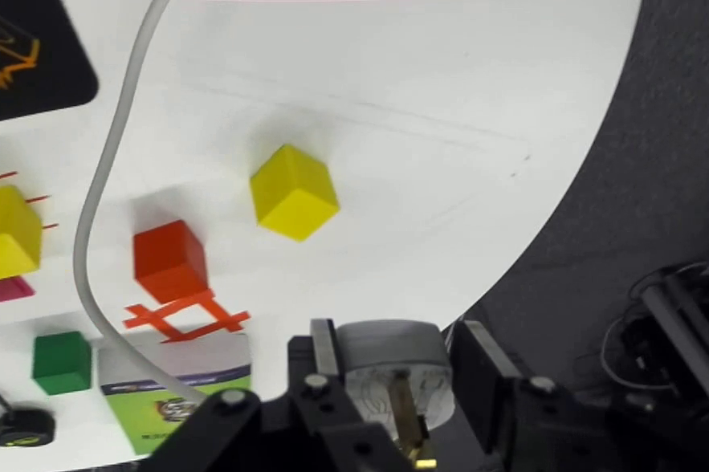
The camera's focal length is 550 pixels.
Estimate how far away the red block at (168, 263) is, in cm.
48.3
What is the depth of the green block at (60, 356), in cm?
59.7
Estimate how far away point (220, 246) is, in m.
0.525
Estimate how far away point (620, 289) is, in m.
2.330
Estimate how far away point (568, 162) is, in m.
0.515
